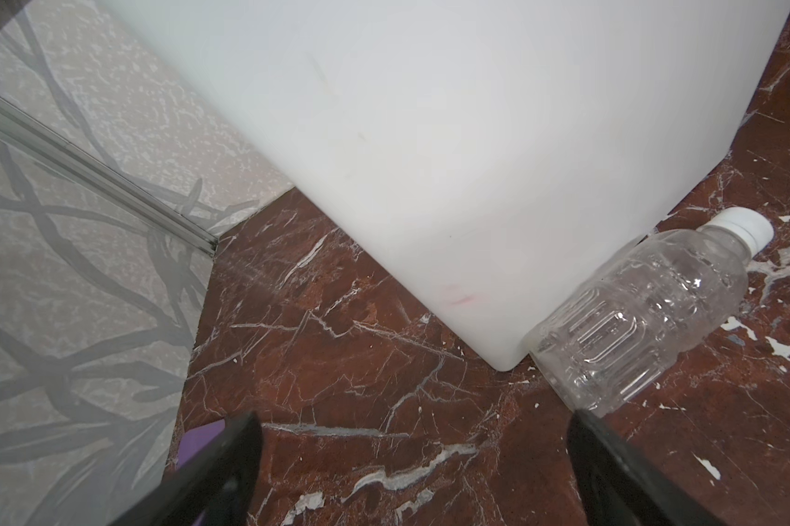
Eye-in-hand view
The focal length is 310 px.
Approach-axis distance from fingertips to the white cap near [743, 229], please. Approx. 11 centimeters.
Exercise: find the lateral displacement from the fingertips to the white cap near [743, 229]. Right: 21 centimeters.
